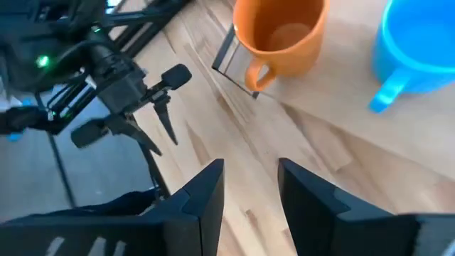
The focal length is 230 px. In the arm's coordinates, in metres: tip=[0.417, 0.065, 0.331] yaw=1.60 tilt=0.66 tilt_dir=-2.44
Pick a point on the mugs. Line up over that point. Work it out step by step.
Mugs: pixel (280, 32)
Going straight down, the gripper lands at: (320, 162)
Gap right in the image ~ -0.023 m
Gap up in the image ~ 0.161 m
Image right, in the arm's axes = (cos(yaw), sin(yaw)) = (cos(1.60), sin(1.60)) = (-0.029, 1.000)
Image up, in the arm's axes = (-sin(yaw), cos(yaw)) = (-1.000, -0.029)
Move = gap right * image right + gap up * image up = -0.023 * (-0.029, 1.000) + 0.161 * (-1.000, -0.029) = (-0.160, -0.028) m
New position = tip + move = (0.417, 0.065) + (-0.160, -0.028) = (0.257, 0.037) m
Distance to move = sqrt((-0.160)**2 + (-0.028)**2) = 0.162 m
Lined up before moving (within 0.02 m)? 0.162 >= 0.02, so no
